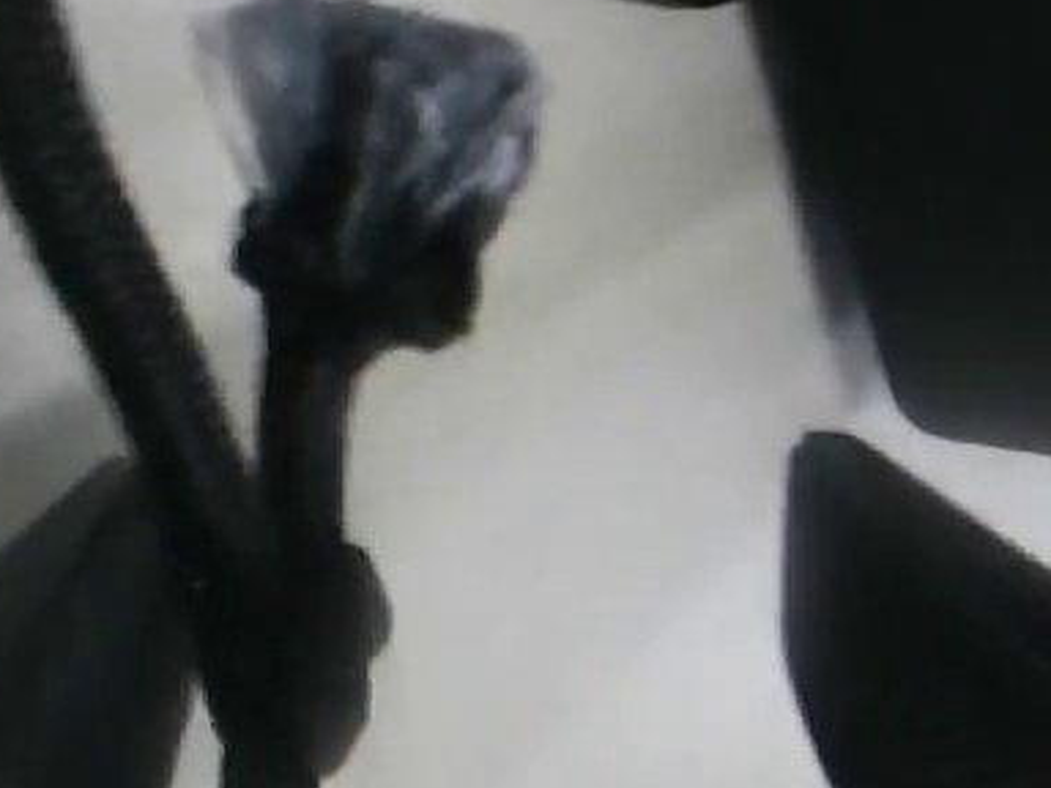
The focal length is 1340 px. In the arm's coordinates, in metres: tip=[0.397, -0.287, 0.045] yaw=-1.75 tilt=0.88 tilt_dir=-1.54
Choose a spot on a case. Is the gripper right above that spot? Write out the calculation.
Case: at (1033, 9)
Where the gripper would land: (84, 444)
Error right in the image ≈ 0.151 m
Error up in the image ≈ 0.049 m
Image right, in the arm's axes = (cos(yaw), sin(yaw)) = (cos(-1.75), sin(-1.75)) = (-0.178, -0.984)
Image up, in the arm's axes = (-sin(yaw), cos(yaw)) = (0.984, -0.178)
Move = error right × image right + error up × image up = 0.151 × (-0.178, -0.984) + 0.049 × (0.984, -0.178) = (0.021, -0.157) m
Goal = tip + move = (0.397, -0.287) + (0.021, -0.157) = (0.418, -0.444) m
Distance to move = √(0.021² + (-0.157)²) = 0.158 m
Lined up (within 0.02 m)? 0.158 ≥ 0.02, so no
